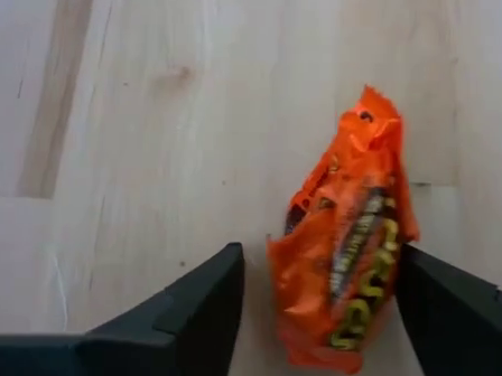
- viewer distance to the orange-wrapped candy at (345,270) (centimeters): 8.6
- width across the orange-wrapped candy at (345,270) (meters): 0.033
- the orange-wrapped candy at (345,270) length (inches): 2.8
